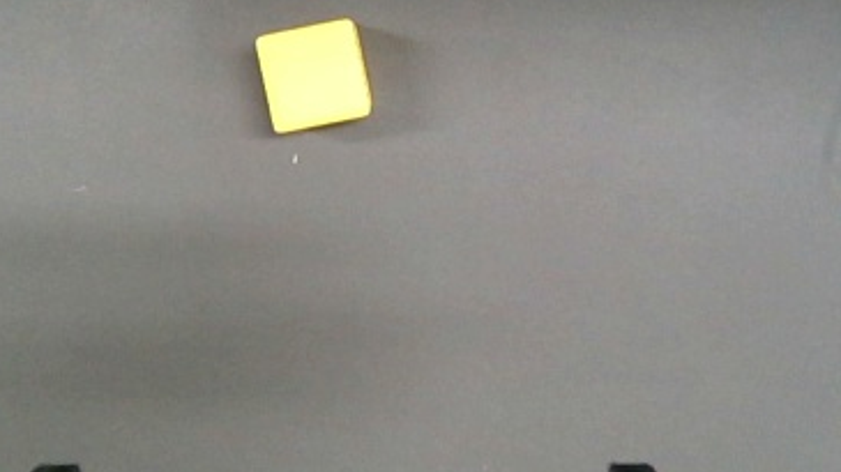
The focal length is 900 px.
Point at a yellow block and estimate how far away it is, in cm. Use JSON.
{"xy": [316, 79], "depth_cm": 45.9}
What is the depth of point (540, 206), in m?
0.515
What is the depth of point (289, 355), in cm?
52.7
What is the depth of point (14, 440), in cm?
53.4
